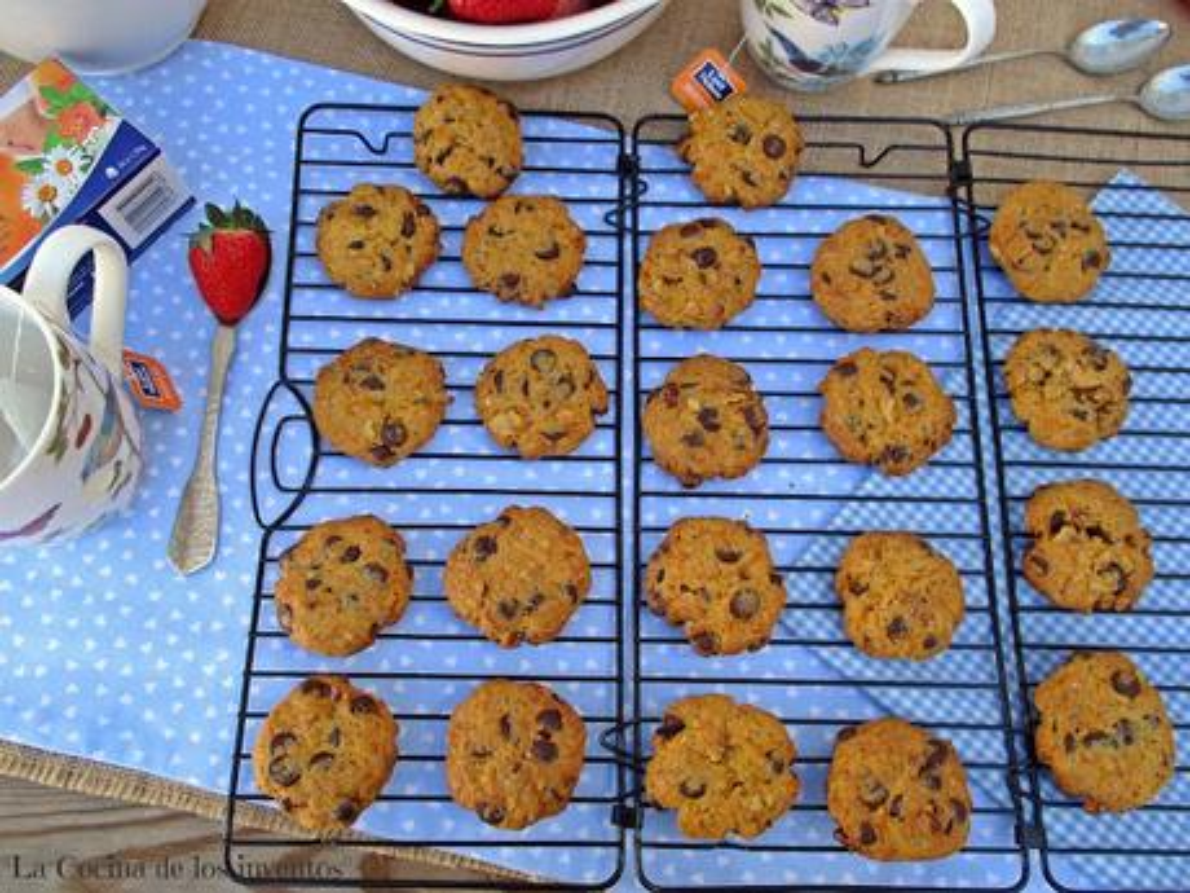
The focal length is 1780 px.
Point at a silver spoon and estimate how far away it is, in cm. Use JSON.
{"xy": [1082, 50], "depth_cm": 93.3}
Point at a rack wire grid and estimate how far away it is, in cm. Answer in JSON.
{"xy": [443, 508], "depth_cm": 85.2}
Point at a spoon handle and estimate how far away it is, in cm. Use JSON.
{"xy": [203, 474], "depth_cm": 85.8}
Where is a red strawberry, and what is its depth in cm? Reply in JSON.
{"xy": [231, 260], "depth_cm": 86.5}
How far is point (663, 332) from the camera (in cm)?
88.3
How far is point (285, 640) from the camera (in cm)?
83.1
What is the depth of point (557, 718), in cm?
79.3
